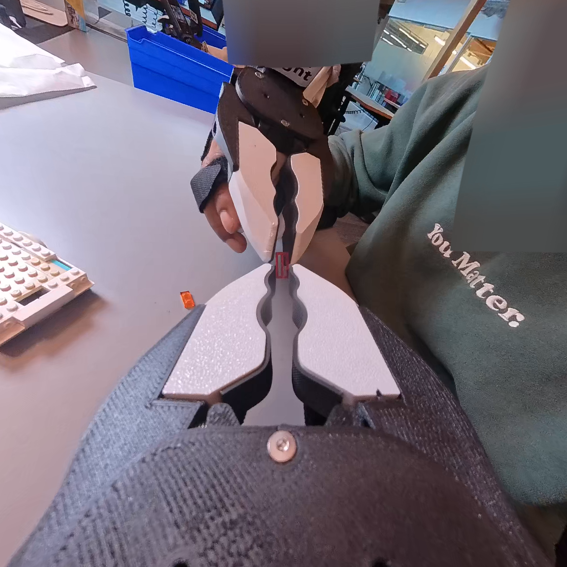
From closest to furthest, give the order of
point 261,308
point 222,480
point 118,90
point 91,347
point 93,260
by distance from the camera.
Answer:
point 222,480 → point 261,308 → point 91,347 → point 93,260 → point 118,90

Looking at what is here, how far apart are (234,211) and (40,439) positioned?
0.173 m

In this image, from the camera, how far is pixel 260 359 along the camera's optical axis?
0.073 m

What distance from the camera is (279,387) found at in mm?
200

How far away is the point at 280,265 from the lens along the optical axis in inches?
5.83

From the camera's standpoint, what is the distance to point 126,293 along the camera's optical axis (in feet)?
0.668

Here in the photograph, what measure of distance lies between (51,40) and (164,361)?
3.315 ft

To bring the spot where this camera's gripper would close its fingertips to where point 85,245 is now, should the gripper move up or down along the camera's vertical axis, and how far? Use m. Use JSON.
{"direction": "up", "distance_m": 0.026}

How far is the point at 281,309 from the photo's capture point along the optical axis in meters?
0.256

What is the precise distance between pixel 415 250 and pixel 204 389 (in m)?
0.267

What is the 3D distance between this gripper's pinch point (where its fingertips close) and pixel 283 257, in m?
0.008

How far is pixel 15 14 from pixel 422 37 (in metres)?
6.391

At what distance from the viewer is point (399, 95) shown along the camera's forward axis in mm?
4684

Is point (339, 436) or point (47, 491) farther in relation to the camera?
point (47, 491)

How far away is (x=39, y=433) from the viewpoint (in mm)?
133

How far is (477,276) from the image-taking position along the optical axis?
8.09 inches

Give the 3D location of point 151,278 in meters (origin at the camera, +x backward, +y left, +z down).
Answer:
(-0.223, 0.124, -0.005)

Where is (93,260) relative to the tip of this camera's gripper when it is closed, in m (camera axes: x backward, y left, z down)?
(-0.068, 0.170, -0.011)

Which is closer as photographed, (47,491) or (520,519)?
(47,491)

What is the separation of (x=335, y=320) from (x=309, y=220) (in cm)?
8.8

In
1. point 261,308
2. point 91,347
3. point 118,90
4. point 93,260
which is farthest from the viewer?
point 118,90

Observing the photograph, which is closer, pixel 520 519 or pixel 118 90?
pixel 520 519

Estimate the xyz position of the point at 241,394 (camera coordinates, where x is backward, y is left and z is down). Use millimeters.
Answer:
(-68, 12, 32)

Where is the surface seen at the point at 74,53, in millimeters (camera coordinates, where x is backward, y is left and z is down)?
(-608, 533, -588)

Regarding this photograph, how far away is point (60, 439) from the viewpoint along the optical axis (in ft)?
0.441

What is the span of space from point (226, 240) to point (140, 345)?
10.4cm

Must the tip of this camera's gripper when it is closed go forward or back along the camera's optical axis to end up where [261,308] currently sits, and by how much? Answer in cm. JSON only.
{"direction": "back", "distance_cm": 4.9}
